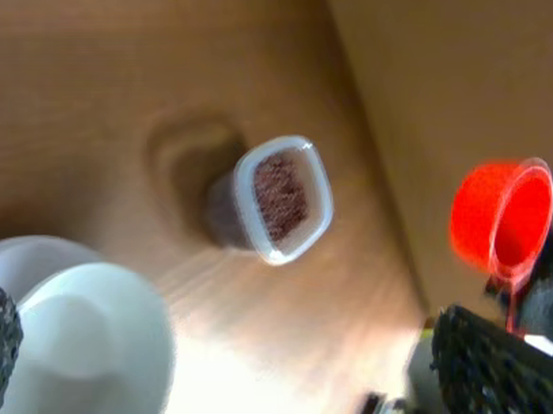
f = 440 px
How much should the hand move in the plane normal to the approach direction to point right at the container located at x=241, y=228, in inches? 0.2 right, 6.8 down
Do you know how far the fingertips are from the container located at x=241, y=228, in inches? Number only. 13.5
